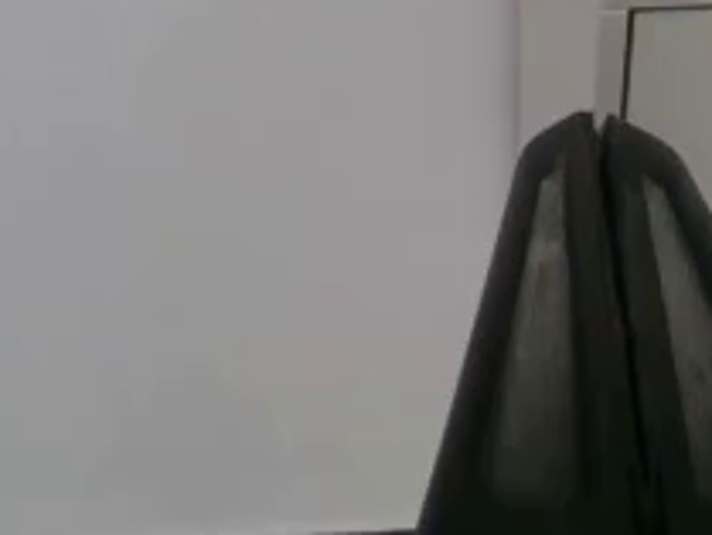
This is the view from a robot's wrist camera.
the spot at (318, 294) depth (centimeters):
64.8
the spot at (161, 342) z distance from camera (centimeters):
67.6
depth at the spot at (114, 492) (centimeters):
77.0
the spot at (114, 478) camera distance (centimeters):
76.2
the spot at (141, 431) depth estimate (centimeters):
72.8
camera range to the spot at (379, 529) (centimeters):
80.5
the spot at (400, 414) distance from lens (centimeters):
72.2
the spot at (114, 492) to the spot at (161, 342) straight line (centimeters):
14.8
